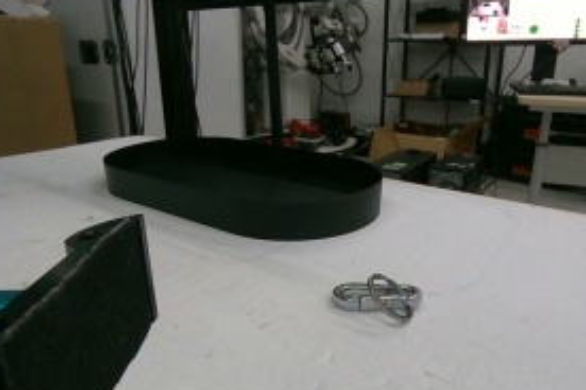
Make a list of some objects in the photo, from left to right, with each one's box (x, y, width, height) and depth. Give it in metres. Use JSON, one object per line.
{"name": "cardboard box", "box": [369, 117, 119, 44], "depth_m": 2.677}
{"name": "cardboard box", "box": [395, 81, 36, 17], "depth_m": 3.318}
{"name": "cardboard box", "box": [414, 21, 45, 17], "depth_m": 3.090}

